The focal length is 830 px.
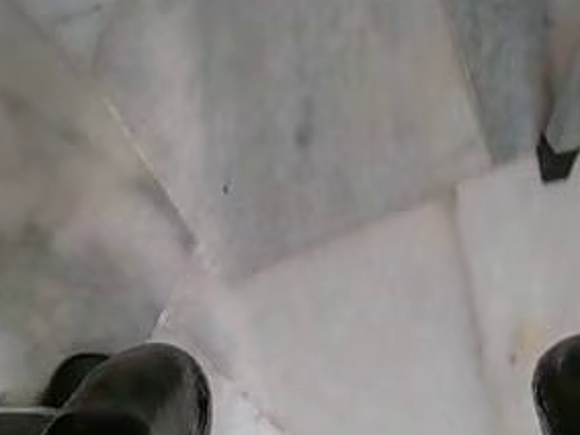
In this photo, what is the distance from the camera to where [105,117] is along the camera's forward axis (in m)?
0.629

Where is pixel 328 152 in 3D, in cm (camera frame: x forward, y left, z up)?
(64.6, -2.9, 4.7)

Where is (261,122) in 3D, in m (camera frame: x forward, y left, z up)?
(0.643, 0.022, 0.071)

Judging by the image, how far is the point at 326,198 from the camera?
2.104 feet

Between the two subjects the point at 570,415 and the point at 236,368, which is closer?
the point at 570,415

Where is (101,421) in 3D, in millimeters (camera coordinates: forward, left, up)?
(69, 16, -17)

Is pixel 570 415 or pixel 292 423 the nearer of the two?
pixel 570 415

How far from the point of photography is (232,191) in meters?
0.634

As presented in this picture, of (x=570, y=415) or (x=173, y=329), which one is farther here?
(x=173, y=329)

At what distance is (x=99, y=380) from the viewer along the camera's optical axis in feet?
0.269

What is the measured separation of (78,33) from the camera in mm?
635

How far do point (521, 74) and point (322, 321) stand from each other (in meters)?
0.247

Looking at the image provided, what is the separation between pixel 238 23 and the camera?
650 mm

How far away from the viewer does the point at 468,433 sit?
2.075ft

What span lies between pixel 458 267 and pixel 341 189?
108 mm

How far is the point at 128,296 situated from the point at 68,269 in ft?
0.158

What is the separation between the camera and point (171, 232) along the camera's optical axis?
24.59 inches

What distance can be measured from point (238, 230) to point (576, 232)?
264mm

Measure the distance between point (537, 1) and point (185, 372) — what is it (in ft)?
2.137

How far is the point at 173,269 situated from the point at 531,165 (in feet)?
0.949

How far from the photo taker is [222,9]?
650 mm
